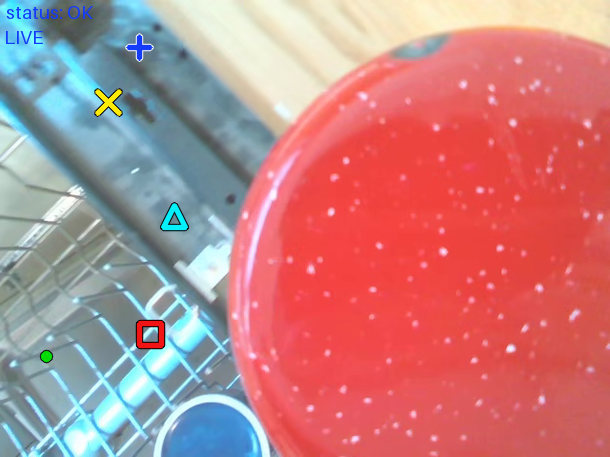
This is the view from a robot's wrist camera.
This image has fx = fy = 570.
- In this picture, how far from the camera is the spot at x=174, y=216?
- About 30 centimeters.
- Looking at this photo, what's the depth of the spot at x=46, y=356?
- About 51 centimeters.
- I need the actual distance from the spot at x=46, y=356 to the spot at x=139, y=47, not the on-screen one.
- About 33 centimeters.
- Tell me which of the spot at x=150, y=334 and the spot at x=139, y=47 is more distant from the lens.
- The spot at x=150, y=334.
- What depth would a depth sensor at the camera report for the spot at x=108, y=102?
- About 30 centimeters.
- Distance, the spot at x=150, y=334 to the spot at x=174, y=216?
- About 25 centimeters.
